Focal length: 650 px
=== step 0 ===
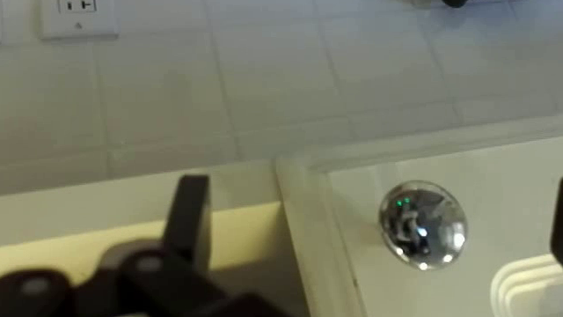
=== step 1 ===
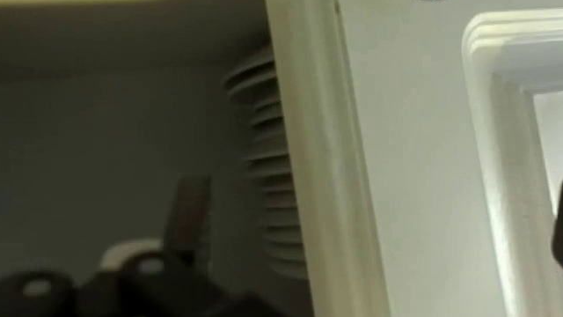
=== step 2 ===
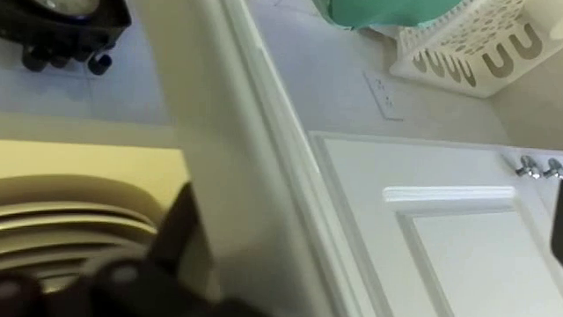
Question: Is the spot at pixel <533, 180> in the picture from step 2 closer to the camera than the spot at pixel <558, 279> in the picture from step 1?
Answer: Nope.

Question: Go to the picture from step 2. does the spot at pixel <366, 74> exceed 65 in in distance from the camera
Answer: Nope.

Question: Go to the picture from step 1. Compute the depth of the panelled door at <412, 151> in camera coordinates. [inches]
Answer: 7.6 in.

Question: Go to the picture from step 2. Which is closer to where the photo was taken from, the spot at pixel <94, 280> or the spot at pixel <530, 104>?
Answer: The spot at pixel <94, 280>.

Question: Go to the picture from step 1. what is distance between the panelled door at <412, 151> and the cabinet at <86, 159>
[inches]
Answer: 12.2 in.

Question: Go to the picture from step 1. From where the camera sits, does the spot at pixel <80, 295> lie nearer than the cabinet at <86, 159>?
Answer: Yep.

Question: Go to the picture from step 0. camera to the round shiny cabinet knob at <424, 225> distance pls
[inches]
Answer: 8.5 in.

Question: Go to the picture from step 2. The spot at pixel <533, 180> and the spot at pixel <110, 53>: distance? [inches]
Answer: 21.9 in.

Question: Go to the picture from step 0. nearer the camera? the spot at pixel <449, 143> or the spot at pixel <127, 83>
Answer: The spot at pixel <449, 143>.

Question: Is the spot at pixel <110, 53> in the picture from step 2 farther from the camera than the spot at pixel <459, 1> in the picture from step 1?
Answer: Yep.

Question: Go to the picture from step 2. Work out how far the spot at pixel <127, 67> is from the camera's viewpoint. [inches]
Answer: 34.2 in.

